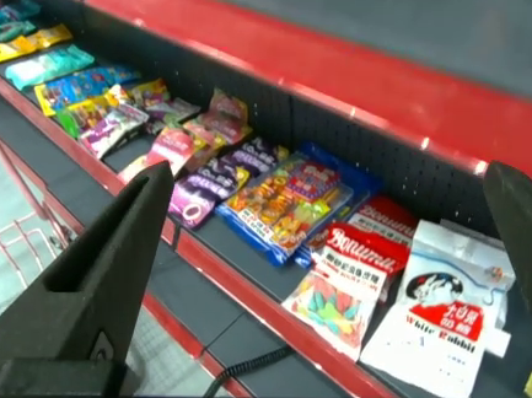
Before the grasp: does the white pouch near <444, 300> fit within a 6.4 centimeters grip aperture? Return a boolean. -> False
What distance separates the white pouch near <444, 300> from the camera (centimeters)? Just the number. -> 52.6
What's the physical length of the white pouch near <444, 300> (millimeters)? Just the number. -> 223
